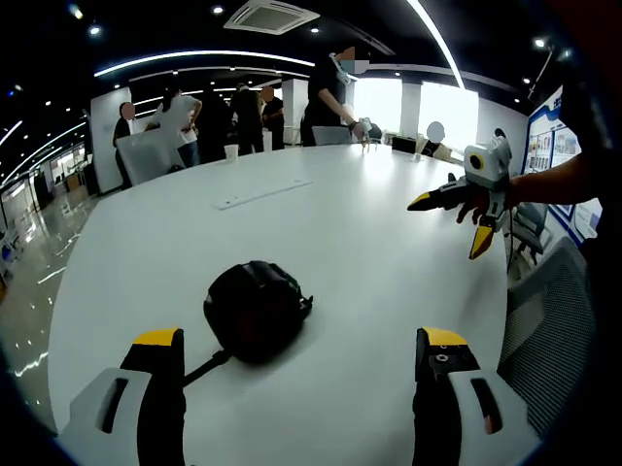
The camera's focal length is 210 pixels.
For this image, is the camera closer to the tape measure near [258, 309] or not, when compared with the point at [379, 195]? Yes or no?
yes

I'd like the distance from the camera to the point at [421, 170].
Around 0.972 m.

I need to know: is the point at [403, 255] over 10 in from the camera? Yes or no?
yes

